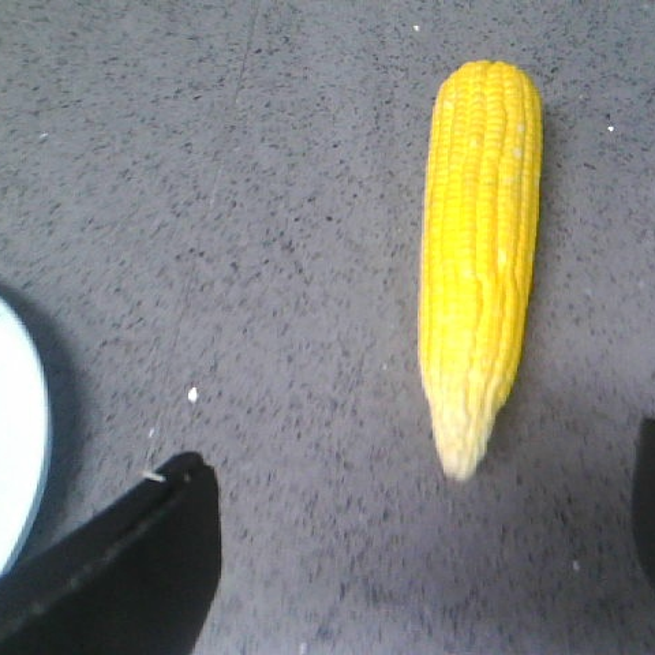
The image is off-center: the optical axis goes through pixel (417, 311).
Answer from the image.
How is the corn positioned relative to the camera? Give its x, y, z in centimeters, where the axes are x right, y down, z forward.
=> (3.0, -8.0, 28.9)
